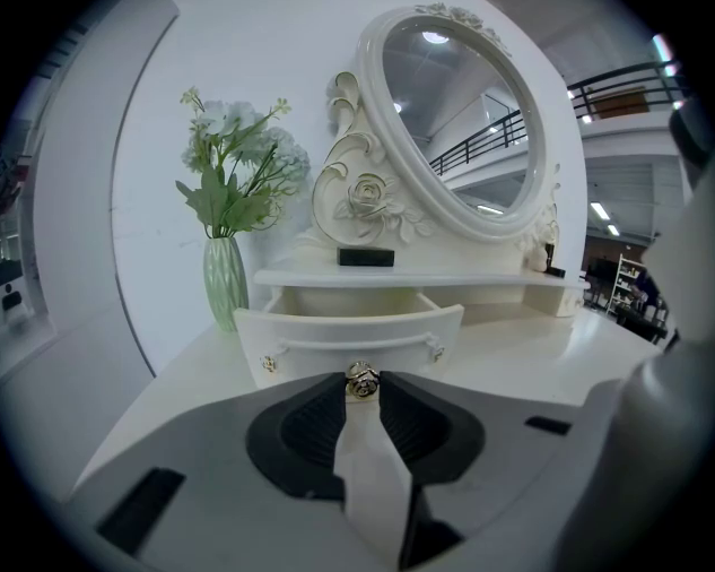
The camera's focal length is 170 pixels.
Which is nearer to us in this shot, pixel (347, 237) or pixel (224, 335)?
pixel (224, 335)
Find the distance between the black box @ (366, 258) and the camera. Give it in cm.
18.8
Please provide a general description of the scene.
A gripper with black fingers is at the metallic knob of an open drawer on an ornate white vanity table. The vanity has an oval mirror with carved floral decoration, and a green vase holding pale artificial-looking flowers stands to the left. A large indoor space with ceiling lights, an upper-level railing and shelving is visible in the background.
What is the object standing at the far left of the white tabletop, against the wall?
A pale green vase of flowers
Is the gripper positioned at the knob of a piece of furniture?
Yes, it is.
